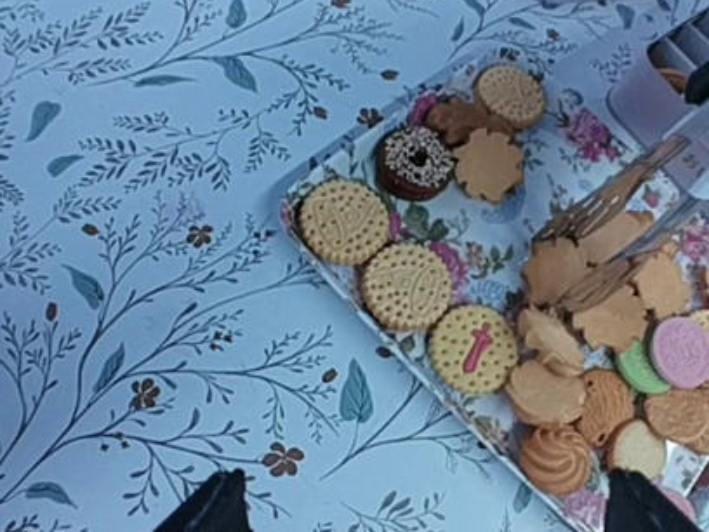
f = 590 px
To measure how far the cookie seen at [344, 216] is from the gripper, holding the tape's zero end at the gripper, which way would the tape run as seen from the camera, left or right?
left

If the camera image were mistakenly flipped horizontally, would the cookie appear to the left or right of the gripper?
right

